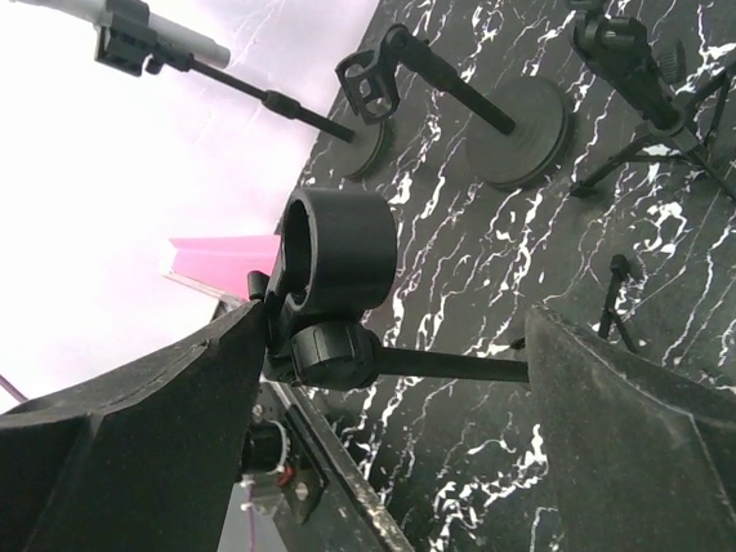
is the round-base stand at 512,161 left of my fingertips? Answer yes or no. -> no
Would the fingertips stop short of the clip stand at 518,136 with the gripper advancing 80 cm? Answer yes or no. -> no
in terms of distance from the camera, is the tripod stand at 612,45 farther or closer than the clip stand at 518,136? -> closer
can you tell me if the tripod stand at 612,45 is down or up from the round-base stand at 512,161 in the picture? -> up
